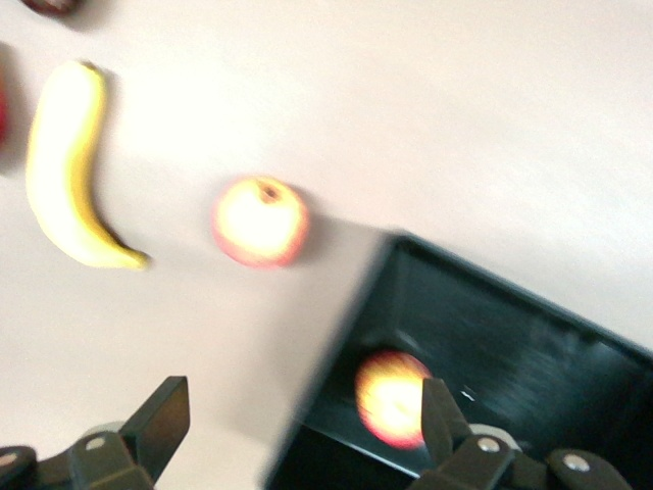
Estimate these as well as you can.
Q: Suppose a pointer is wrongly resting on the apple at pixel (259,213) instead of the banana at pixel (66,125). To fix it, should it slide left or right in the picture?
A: left
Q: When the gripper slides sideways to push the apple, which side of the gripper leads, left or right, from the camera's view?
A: left
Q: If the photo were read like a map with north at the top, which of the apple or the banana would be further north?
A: the banana
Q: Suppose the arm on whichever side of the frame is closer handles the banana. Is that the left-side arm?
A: yes
